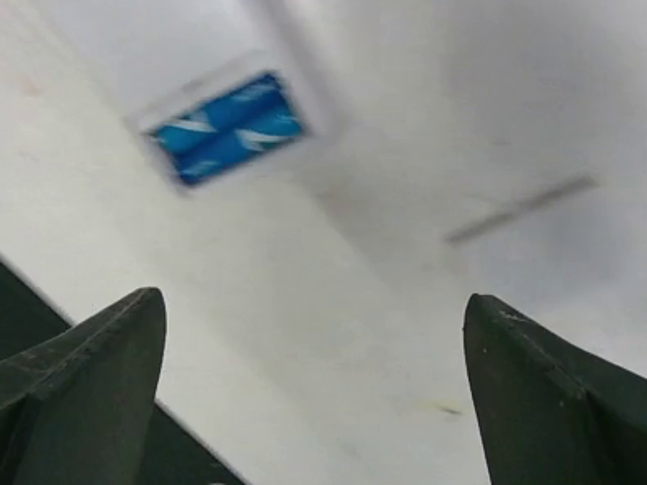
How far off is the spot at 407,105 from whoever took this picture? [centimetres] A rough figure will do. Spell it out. eighteen centimetres
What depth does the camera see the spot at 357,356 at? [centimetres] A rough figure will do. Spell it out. twenty-four centimetres
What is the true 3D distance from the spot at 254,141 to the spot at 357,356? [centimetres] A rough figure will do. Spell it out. nine centimetres
